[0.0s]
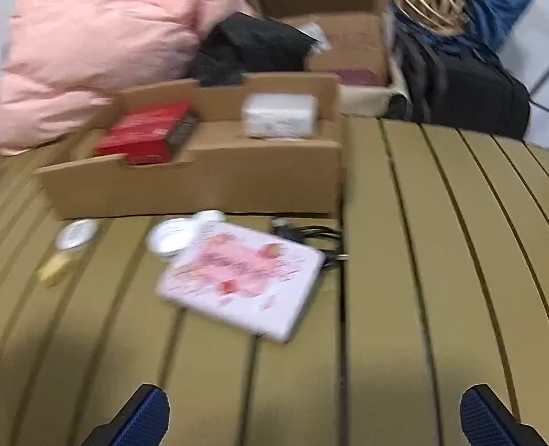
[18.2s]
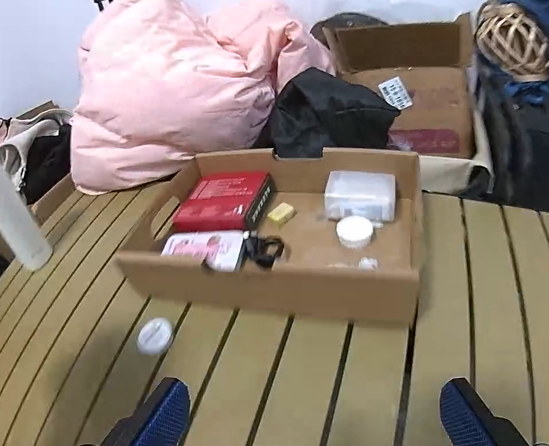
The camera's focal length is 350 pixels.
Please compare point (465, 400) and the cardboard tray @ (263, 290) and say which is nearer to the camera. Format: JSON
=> {"estimate": "point (465, 400)"}
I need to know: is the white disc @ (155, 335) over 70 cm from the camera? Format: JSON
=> {"estimate": false}
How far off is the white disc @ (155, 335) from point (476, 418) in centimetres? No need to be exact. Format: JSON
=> {"estimate_cm": 32}
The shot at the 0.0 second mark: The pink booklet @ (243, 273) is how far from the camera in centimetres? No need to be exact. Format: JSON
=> {"estimate_cm": 24}
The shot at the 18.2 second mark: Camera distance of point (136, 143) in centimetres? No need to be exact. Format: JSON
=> {"estimate_cm": 54}
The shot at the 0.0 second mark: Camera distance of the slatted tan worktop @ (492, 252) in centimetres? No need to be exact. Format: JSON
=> {"estimate_cm": 26}
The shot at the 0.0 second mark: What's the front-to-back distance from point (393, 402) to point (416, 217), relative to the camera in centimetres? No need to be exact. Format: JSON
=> {"estimate_cm": 12}
